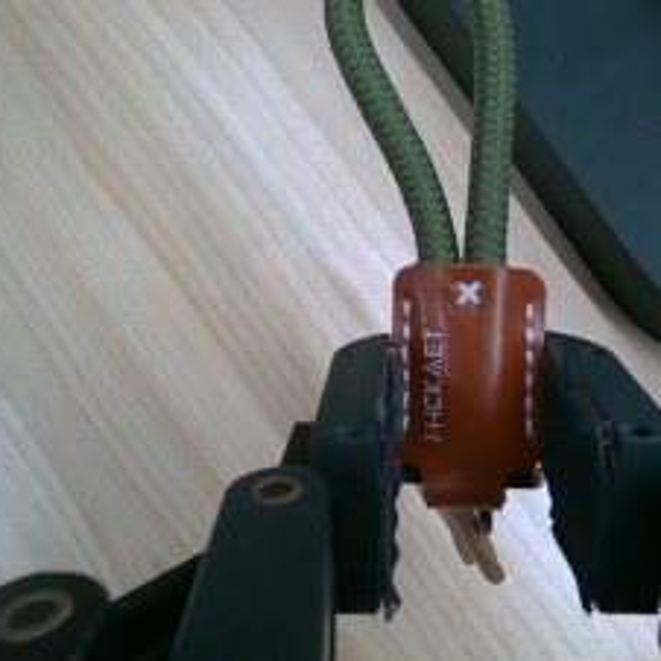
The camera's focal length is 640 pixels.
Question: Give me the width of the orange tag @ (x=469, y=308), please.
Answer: 2.1 cm.

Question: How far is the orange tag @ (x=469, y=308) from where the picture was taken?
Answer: 9.2 cm.

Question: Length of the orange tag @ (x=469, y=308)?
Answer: 3.5 cm.

